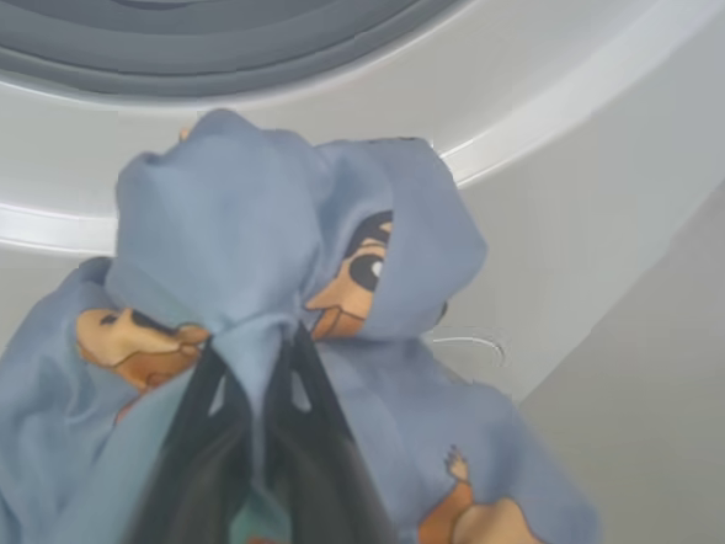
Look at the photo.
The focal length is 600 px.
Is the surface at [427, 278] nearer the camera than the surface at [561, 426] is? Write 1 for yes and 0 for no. 1
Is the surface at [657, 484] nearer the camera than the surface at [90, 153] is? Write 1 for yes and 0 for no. 0
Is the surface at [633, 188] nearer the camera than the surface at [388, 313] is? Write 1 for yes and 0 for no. 0
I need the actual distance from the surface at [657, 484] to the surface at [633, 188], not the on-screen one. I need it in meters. 0.322
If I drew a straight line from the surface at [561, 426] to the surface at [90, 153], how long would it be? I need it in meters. 0.462
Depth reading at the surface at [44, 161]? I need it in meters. 0.255
